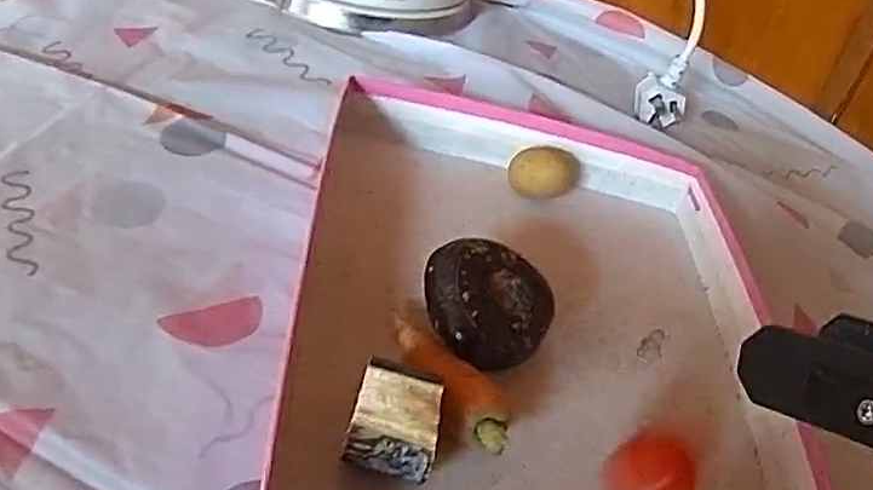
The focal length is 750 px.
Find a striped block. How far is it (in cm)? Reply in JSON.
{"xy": [394, 424], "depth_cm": 20.5}
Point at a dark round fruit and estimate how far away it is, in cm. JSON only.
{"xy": [488, 305], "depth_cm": 24.5}
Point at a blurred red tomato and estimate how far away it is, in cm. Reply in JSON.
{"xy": [654, 472], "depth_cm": 22.2}
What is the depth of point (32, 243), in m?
0.27
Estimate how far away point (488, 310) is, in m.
0.24
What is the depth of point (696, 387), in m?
0.28
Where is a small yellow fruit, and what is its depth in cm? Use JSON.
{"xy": [543, 172], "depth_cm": 32.8}
